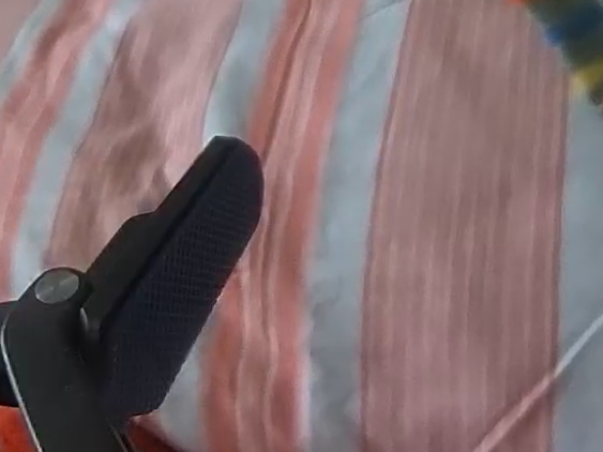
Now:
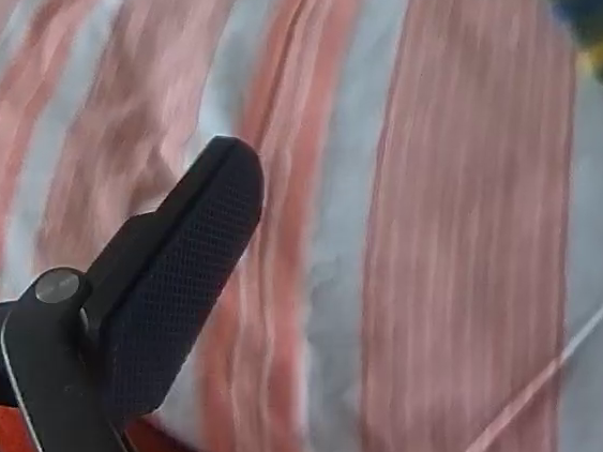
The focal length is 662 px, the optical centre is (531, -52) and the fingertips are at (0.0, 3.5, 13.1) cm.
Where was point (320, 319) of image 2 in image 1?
[322, 335]
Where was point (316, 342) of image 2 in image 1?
[318, 356]
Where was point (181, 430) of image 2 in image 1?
[185, 441]
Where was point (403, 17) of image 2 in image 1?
[400, 41]
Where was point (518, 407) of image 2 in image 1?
[515, 417]
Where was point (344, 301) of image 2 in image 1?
[345, 317]
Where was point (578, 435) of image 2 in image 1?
[573, 443]
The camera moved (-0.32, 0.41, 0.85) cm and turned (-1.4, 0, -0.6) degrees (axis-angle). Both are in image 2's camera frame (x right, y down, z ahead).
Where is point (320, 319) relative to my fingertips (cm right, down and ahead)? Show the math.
Match in image 1: (322, 335)
Lens distortion: too large to triangulate
Estimated depth ≈ 23.3 cm
Right of the camera ≈ -8.7 cm
Down from the camera ≈ 15.4 cm
Offset = (right, down, depth) − fingertips = (-8.7, 15.4, 23.3) − (0.0, 3.5, 13.1) = (-8.7, 11.9, 10.2) cm
Between the fingers? no
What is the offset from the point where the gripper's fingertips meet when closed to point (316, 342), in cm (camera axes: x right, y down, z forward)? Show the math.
Match in image 1: (318, 356)
Lens distortion: too large to triangulate
Estimated depth ≈ 22.8 cm
Right of the camera ≈ -8.9 cm
Down from the camera ≈ 16.3 cm
Offset = (right, down, depth) − fingertips = (-8.9, 16.3, 22.8) − (0.0, 3.5, 13.1) = (-8.9, 12.8, 9.7) cm
Between the fingers? no
